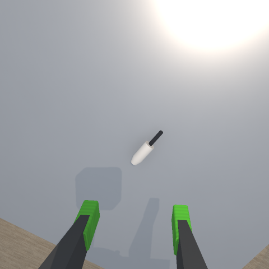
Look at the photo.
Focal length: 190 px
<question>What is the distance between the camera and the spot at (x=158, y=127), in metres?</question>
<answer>Approximately 0.187 m</answer>
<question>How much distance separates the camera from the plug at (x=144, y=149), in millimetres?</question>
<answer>Approximately 185 mm</answer>
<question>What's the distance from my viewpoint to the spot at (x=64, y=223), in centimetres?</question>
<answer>Approximately 24.4 cm</answer>
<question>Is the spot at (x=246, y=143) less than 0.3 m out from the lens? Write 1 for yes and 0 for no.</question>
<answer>1</answer>
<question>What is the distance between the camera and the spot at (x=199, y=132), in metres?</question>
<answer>Approximately 0.182 m</answer>
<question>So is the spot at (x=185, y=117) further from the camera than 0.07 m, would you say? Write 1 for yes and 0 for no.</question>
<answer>1</answer>
